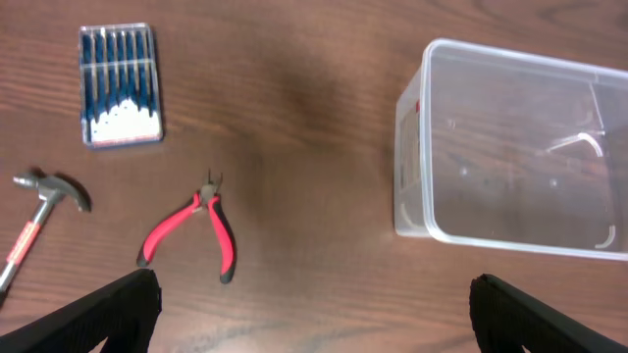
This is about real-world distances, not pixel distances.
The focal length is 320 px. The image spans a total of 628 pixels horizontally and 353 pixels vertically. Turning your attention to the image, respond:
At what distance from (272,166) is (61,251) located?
0.21 m

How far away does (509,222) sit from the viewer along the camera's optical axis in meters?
0.36

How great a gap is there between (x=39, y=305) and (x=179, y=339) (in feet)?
0.40

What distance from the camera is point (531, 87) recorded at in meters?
0.33

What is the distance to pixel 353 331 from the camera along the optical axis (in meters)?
0.31

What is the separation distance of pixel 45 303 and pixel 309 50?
362mm

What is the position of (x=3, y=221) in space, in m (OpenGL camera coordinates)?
(-0.285, -0.040, -0.287)

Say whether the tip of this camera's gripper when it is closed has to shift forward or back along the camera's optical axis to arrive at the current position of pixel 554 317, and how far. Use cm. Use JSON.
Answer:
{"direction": "back", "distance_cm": 2.8}

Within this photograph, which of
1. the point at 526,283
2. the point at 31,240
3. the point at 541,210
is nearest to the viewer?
the point at 31,240

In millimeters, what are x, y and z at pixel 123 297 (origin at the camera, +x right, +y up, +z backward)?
(-48, -30, -79)

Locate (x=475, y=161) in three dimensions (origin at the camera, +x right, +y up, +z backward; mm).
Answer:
(186, 18, -373)

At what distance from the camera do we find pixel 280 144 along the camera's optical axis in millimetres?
344

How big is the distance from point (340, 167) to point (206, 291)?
182mm

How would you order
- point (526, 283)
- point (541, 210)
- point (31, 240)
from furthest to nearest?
point (541, 210)
point (526, 283)
point (31, 240)

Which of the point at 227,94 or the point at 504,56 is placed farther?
the point at 227,94

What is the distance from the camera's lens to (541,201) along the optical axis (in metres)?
0.37

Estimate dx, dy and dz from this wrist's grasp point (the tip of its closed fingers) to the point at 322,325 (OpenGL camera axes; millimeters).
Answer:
(6, -109, -210)

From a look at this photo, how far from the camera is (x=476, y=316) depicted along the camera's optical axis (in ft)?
0.30

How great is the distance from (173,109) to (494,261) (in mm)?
384

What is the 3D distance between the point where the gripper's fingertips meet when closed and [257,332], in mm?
235

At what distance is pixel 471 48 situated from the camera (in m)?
0.29

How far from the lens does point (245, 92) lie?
35.4 cm

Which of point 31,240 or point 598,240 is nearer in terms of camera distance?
point 31,240

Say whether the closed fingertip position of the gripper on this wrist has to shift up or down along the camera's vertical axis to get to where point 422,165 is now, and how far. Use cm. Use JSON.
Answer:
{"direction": "up", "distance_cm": 4.3}

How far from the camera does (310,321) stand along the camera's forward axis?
0.999ft

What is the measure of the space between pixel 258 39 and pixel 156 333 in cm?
32.4
